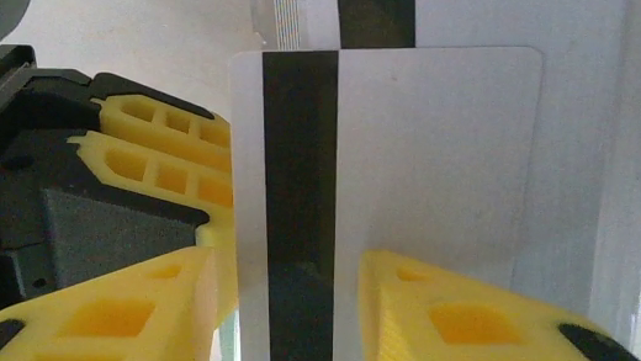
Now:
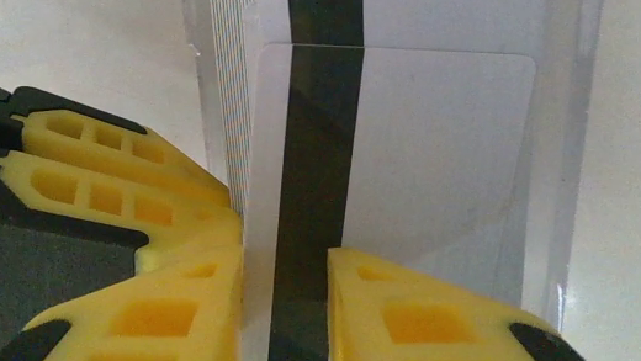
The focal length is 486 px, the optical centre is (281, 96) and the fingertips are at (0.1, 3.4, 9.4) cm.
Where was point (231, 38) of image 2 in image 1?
[292, 26]
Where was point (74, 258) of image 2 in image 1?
[140, 231]
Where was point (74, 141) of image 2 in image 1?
[146, 123]
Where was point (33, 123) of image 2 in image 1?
[110, 106]
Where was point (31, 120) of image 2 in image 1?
[108, 103]
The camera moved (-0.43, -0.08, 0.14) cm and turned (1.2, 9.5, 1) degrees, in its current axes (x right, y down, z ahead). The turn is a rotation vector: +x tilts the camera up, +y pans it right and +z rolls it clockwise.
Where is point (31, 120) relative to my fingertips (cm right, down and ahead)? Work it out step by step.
In image 1: (108, 103)
Lens distortion: too large to triangulate
Estimated depth: about 12.9 cm
Right of the camera = (x - centre x) * depth / focal length = (31 - 281) * 12.9 / 486 = -6.6 cm
Down from the camera = (y - centre y) * depth / focal length = (120 - 96) * 12.9 / 486 = 0.6 cm
From the fingertips = (right, down, depth) - fingertips = (-6.6, 0.6, 12.9) - (0.1, 3.4, 9.4) = (-6.7, -2.8, 3.5) cm
If I closed now, would that point be between the fingertips? no
